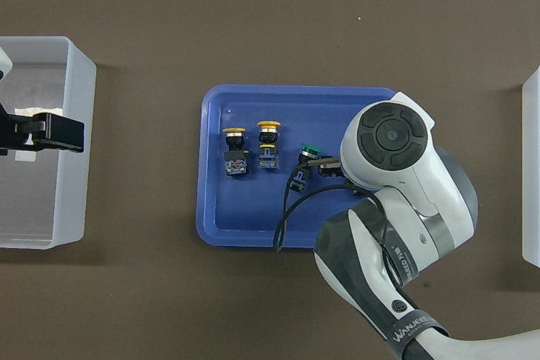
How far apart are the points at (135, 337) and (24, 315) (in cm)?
18.3
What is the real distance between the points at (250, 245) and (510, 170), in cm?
44.8
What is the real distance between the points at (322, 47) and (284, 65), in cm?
7.2
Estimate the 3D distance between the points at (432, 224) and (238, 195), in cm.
42.4
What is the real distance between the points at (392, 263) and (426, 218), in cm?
5.6
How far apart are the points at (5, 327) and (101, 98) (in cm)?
39.9
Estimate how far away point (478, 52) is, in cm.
87.7
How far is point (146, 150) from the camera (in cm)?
85.5
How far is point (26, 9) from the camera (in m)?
0.885
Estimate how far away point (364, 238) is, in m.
0.506
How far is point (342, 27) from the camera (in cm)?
88.1
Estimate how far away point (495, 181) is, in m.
0.849
